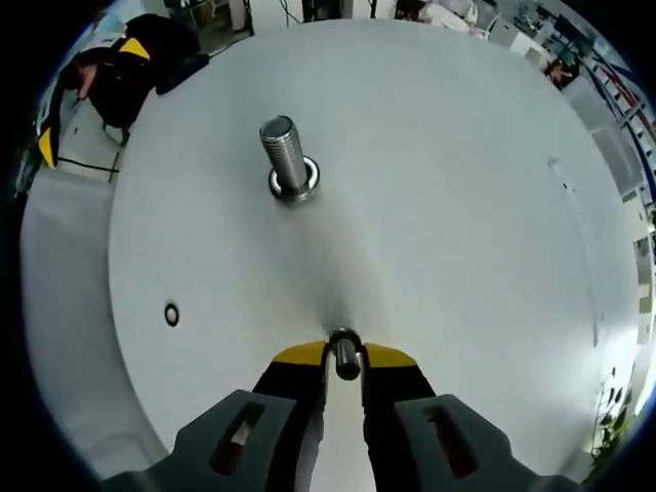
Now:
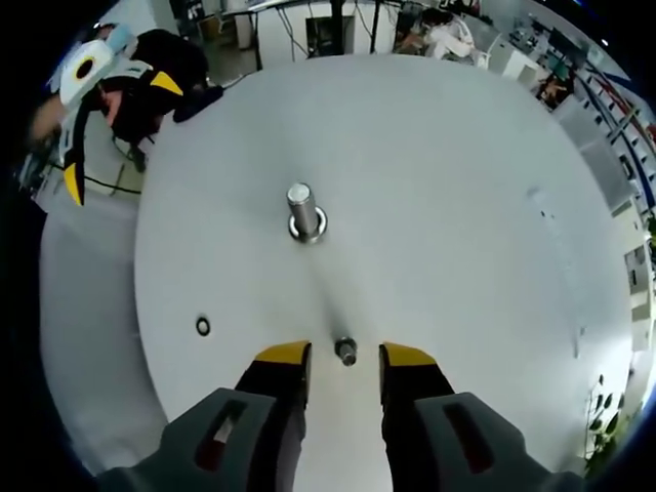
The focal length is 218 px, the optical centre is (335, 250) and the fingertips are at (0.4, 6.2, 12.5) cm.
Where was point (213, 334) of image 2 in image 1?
[182, 323]
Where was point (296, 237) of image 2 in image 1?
[280, 195]
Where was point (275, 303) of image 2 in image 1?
[253, 282]
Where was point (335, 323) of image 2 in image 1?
[330, 305]
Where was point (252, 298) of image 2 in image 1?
[227, 277]
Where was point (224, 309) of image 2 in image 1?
[199, 294]
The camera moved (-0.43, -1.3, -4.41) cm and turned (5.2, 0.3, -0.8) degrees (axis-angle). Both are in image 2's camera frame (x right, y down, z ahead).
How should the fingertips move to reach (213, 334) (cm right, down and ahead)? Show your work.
Same point in image 1: (182, 323)
Lens distortion: too large to triangulate
Depth ~ 17.3 cm
Right of the camera ~ -11.6 cm
Down from the camera ~ 8.0 cm
From the fingertips = (right, down, depth) - fingertips = (-11.6, 8.0, 17.3) - (0.4, 6.2, 12.5) = (-12.0, 1.8, 4.8) cm
Between the fingers? no
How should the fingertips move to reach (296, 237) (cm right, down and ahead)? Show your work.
Same point in image 1: (280, 195)
Lens distortion: too large to triangulate
Depth ~ 18.9 cm
Right of the camera = (x - centre x) * depth / focal length = (296 - 335) * 18.9 / 218 = -3.4 cm
Down from the camera = (y - centre y) * depth / focal length = (237 - 250) * 18.9 / 218 = -1.1 cm
From the fingertips = (right, down, depth) - fingertips = (-3.4, -1.1, 18.9) - (0.4, 6.2, 12.5) = (-3.8, -7.3, 6.4) cm
Between the fingers? no
